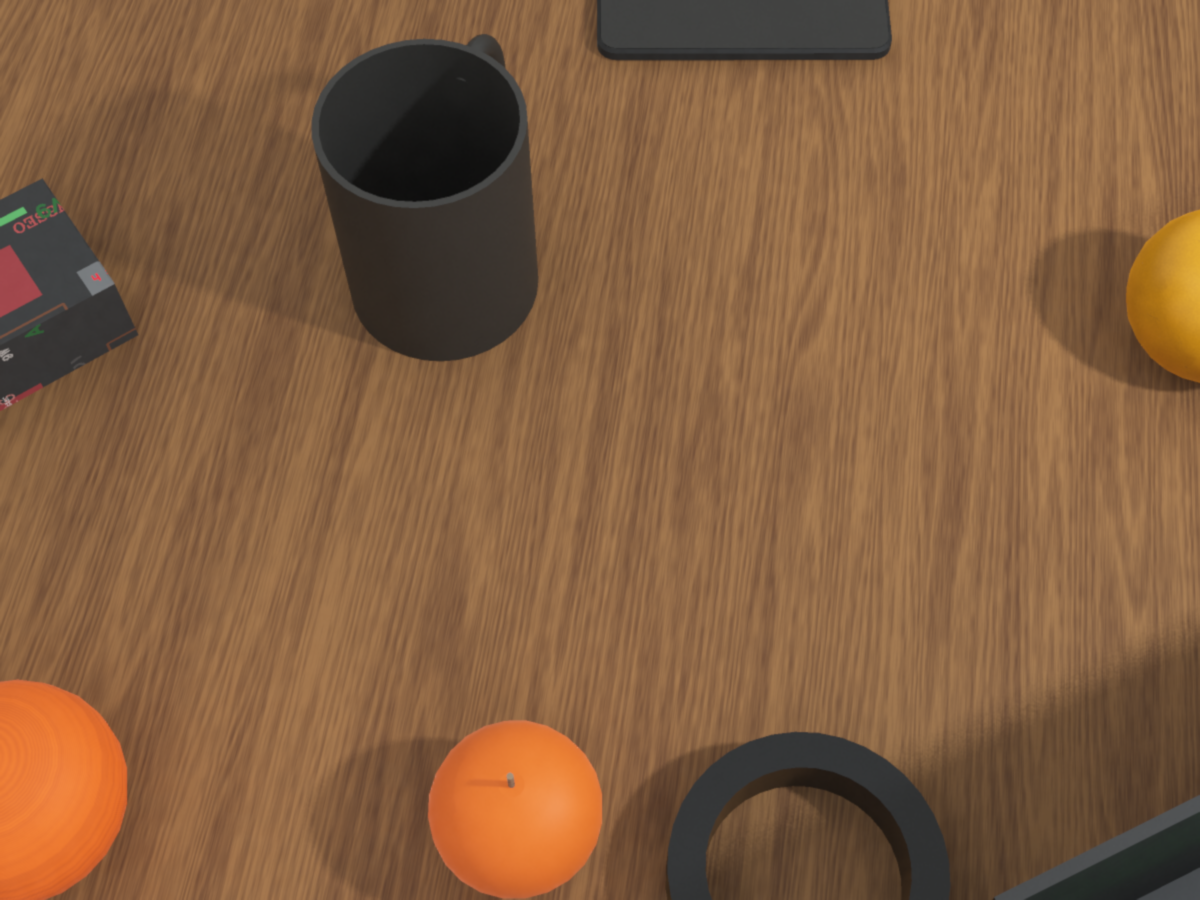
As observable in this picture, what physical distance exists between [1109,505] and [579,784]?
0.882ft

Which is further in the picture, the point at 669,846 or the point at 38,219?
the point at 38,219

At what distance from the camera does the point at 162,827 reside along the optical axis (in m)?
0.639

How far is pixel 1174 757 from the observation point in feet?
2.134

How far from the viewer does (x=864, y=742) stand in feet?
2.146

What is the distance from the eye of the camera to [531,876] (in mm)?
586

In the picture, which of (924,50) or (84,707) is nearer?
(84,707)

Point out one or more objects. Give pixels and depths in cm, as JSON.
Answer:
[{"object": "mug", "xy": [430, 150], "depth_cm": 74.1}]

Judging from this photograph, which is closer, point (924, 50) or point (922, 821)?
point (922, 821)

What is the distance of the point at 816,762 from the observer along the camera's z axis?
0.625 meters

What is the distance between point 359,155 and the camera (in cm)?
71.8

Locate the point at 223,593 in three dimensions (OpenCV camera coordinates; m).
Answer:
(-0.157, 0.060, 0.687)

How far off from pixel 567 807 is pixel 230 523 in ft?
0.687

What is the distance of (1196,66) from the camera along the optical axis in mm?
821

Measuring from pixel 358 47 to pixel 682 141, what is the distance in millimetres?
173

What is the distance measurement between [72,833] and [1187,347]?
0.482 m

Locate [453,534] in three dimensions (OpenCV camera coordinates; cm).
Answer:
(-6.2, 3.6, 69.9)

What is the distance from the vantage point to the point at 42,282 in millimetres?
711
